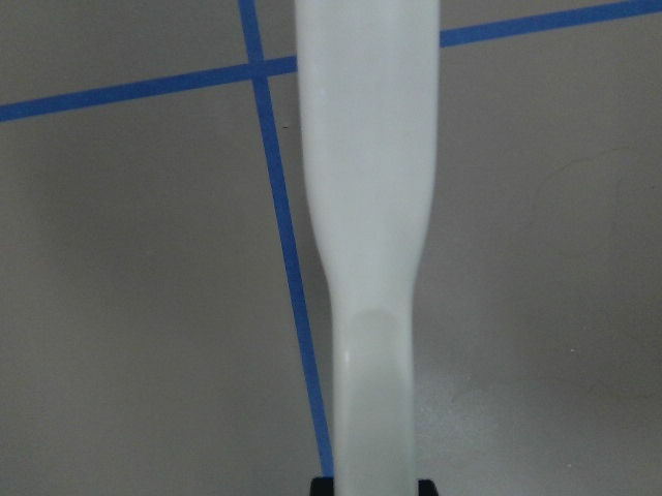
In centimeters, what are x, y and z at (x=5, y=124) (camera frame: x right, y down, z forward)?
(-21.0, -7.9, 30.7)

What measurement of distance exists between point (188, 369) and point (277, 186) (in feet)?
0.495

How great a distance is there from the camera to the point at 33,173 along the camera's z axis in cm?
31.5

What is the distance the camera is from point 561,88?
314mm

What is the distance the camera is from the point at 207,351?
0.350 metres

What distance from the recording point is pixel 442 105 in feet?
1.030

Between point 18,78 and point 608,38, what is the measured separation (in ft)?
1.238

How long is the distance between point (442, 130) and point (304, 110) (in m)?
0.206

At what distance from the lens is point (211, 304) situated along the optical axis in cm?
34.1

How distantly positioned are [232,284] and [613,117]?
28.4 cm

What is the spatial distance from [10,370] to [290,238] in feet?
0.744

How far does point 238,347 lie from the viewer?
0.350 meters

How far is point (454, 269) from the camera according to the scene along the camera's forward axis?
34.2cm

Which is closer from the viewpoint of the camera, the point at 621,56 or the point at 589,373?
the point at 621,56

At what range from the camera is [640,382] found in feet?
1.213

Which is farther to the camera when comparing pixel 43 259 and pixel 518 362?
pixel 518 362

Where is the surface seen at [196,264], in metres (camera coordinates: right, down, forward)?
(-0.095, 0.012, 0.334)

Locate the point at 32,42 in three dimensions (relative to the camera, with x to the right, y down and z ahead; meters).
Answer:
(-0.186, -0.127, 0.295)

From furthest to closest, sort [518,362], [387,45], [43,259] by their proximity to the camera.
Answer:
1. [518,362]
2. [43,259]
3. [387,45]

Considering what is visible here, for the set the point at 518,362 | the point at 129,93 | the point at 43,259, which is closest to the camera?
the point at 129,93

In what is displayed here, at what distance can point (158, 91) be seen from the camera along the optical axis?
1.001ft

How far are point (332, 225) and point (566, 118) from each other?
0.847 feet

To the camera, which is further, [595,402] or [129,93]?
[595,402]
